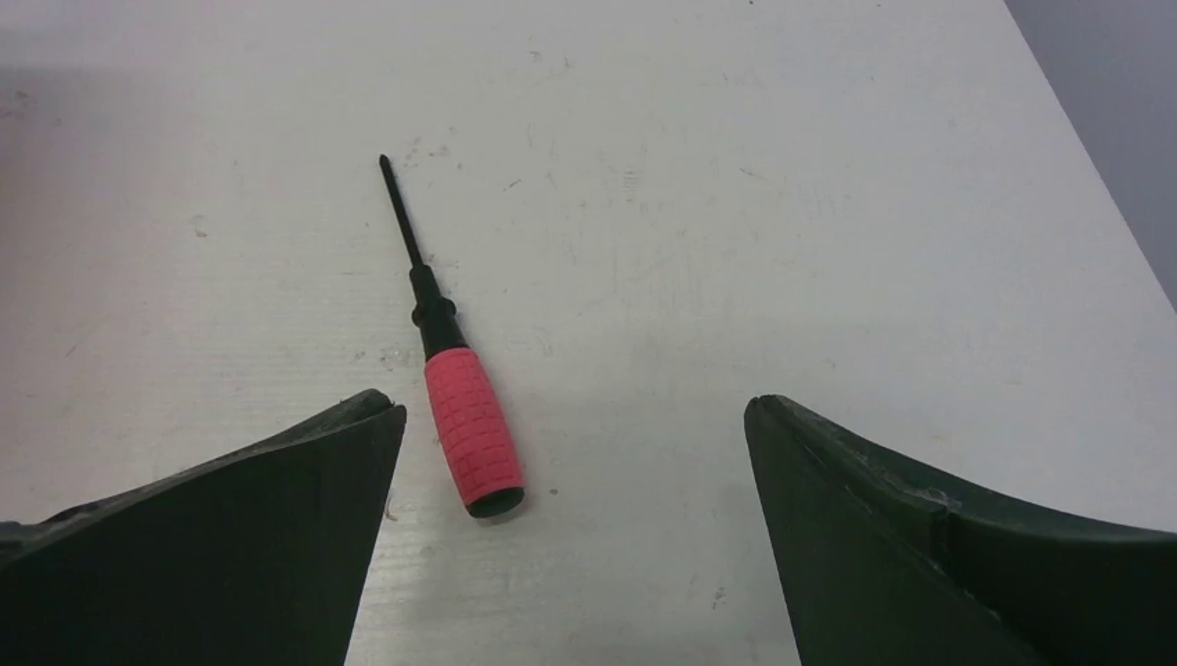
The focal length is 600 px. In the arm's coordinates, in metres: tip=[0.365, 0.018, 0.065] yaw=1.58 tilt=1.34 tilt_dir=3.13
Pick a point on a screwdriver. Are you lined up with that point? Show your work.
Screwdriver: at (472, 430)
Spot straight below the gripper: (560, 470)
Gap right in the picture ≈ -0.028 m
Gap up in the picture ≈ 0.007 m
Picture right, in the arm's axes = (cos(yaw), sin(yaw)) = (cos(1.58), sin(1.58)) = (-0.009, 1.000)
Picture up, in the arm's axes = (-sin(yaw), cos(yaw)) = (-1.000, -0.009)
Move = gap right × picture right + gap up × picture up = -0.028 × (-0.009, 1.000) + 0.007 × (-1.000, -0.009) = (-0.007, -0.028) m
Target = tip + move = (0.365, 0.018) + (-0.007, -0.028) = (0.358, -0.010) m
Distance to move = √((-0.007)² + (-0.028)²) = 0.029 m
Lined up (within 0.02 m)? 0.029 ≥ 0.02, so no
